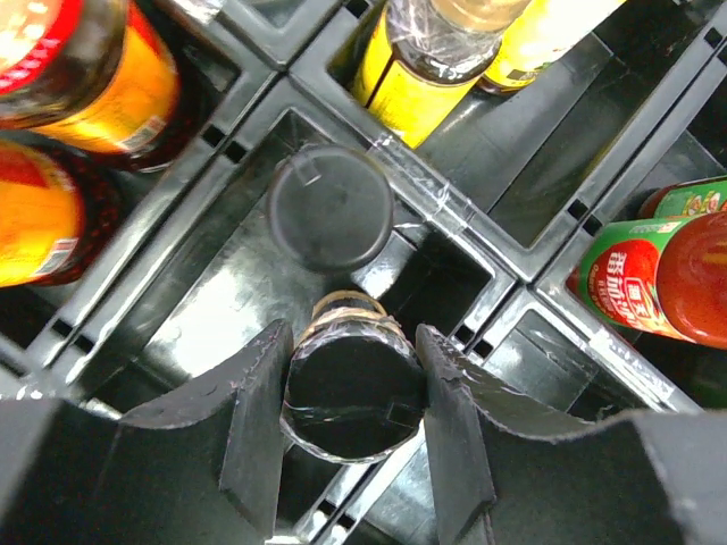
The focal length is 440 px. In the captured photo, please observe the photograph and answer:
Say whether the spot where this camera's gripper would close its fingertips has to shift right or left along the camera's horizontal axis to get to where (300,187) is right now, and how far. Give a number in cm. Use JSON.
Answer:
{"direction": "left", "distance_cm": 1.8}

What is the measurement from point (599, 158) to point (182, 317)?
0.212 meters

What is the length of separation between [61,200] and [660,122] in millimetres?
239

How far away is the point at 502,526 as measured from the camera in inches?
2.68

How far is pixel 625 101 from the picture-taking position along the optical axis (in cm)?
19.5

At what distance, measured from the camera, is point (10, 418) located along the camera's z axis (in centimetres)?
3.3

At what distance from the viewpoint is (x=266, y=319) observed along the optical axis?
24.3 centimetres

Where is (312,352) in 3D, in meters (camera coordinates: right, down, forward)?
(-0.014, 0.020, 0.116)

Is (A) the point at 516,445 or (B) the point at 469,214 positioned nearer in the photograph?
(A) the point at 516,445

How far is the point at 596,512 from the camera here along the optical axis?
45 millimetres

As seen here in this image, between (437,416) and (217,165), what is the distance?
11.4cm

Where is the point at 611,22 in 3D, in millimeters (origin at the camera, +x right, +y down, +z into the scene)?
(132, -137, 235)

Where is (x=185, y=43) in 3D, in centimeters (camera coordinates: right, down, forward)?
(-8.0, -10.4, 19.5)

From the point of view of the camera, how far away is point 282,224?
135 mm

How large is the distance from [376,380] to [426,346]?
0.87 inches

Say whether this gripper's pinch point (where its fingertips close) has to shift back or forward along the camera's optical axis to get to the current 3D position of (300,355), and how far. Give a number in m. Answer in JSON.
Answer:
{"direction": "back", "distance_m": 0.032}

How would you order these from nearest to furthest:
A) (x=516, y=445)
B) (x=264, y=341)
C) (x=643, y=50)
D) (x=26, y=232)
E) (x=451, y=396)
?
(x=516, y=445), (x=451, y=396), (x=264, y=341), (x=26, y=232), (x=643, y=50)

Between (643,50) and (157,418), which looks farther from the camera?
(643,50)

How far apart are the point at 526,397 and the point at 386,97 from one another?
11.7 centimetres

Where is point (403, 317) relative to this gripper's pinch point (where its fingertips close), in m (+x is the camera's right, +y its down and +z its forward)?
(0.023, 0.003, 0.098)

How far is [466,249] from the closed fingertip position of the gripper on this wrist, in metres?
0.056

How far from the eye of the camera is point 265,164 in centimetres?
18.5

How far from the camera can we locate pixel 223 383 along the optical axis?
0.294 feet

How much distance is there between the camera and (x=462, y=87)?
0.140m

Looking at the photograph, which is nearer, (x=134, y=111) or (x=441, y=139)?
(x=134, y=111)

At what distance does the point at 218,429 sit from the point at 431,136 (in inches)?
8.29

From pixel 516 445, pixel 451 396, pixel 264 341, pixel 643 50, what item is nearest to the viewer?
pixel 516 445
